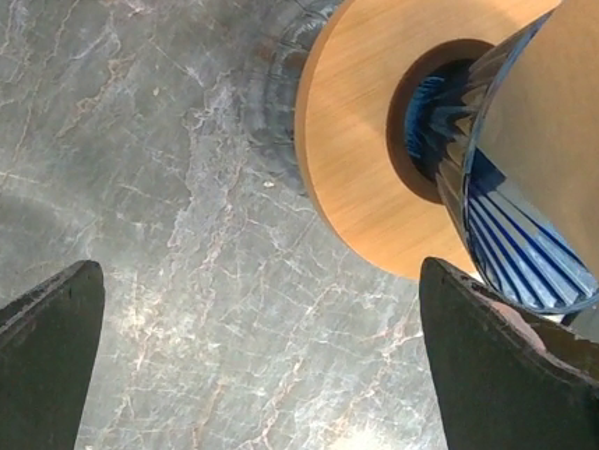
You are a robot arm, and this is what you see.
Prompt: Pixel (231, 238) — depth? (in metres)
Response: Roughly 0.316 m.

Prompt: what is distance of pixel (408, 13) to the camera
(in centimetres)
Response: Roughly 20.2 cm.

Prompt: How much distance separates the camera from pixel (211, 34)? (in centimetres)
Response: Roughly 28.4 cm.

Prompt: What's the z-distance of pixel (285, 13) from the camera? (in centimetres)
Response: Roughly 29.5 cm.

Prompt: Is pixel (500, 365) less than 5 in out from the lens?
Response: Yes.

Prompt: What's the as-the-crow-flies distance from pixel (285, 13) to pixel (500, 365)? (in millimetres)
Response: Roughly 237 mm.

